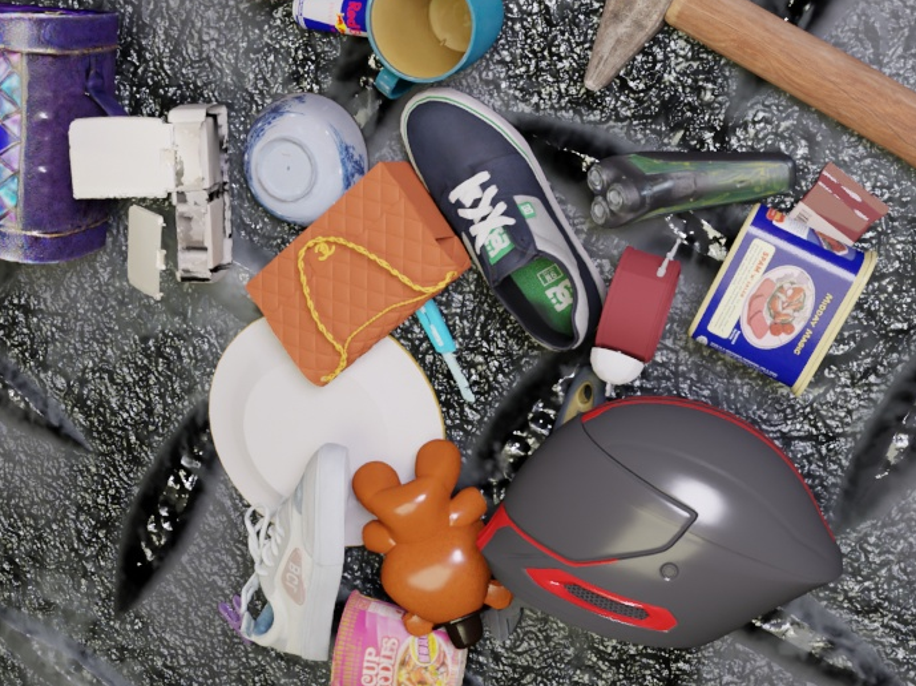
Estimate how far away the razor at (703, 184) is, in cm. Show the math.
Edge pixels: (591, 201), (794, 164)
Real size across the line of sight ~ 15.2 cm
Size in the image = sqrt((794 - 591)**2 + (201 - 164)**2) = 206 px
Focal length ~ 1220 px
Depth = focal length * real size / size in the image = 1220 * 15.2 / 206 = 90.0 cm
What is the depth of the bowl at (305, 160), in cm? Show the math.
Edge pixels: (255, 199), (346, 110)
Real size across the line of sight ~ 10.5 cm
Size in the image = sqrt((346 - 255)**2 + (199 - 110)**2) = 127 px
Depth = focal length * real size / size in the image = 1220 * 10.5 / 127 = 100.9 cm
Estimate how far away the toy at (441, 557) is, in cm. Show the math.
Edge pixels: (418, 451), (481, 636)
Real size across the line of sight ~ 16.6 cm
Size in the image = sqrt((481 - 418)**2 + (636 - 451)**2) = 195 px
Depth = focal length * real size / size in the image = 1220 * 16.6 / 195 = 103.9 cm
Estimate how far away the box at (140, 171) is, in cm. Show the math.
Edge pixels: (149, 118), (151, 297)
Real size across the line of sight ~ 14.2 cm
Size in the image = sqrt((151 - 149)**2 + (297 - 118)**2) = 179 px
Depth = focal length * real size / size in the image = 1220 * 14.2 / 179 = 96.8 cm
